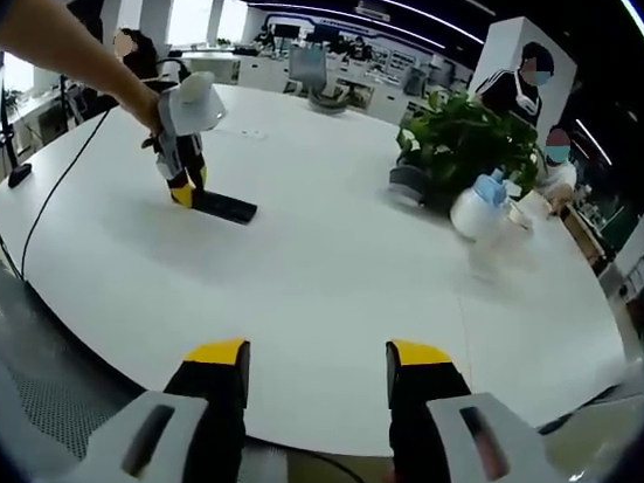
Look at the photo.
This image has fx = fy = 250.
Is the spot at (x=506, y=351) farther from the camera than the spot at (x=130, y=146)? Write 1 for yes and 0 for no. 0
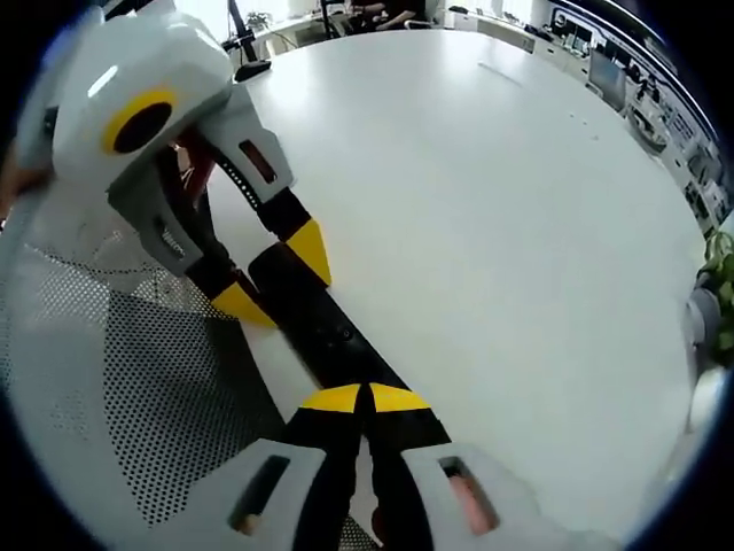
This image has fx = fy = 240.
Is the spot at (x=421, y=102) farther from the camera than the spot at (x=552, y=387)? Write 1 for yes and 0 for no. 1
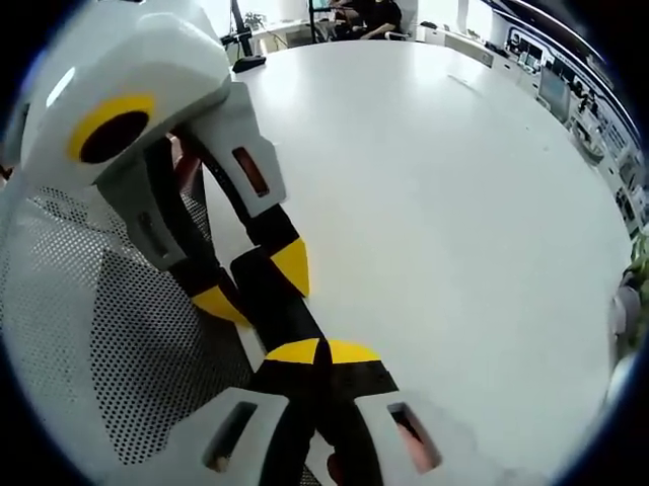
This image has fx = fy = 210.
Is the spot at (x=471, y=190) farther from the camera than the spot at (x=248, y=339)? Write 1 for yes and 0 for no. 1
